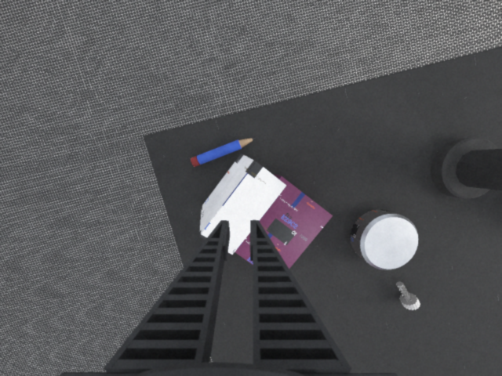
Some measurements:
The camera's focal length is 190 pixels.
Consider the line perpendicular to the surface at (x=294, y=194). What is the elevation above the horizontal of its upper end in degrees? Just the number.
90
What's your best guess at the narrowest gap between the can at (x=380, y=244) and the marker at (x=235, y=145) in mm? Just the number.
200
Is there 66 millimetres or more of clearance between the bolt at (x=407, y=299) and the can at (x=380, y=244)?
No
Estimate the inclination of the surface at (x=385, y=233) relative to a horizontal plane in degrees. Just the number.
0
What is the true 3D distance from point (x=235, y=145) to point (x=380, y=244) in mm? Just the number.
248
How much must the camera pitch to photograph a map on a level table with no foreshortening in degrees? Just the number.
7
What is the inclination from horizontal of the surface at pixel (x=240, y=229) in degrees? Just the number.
14
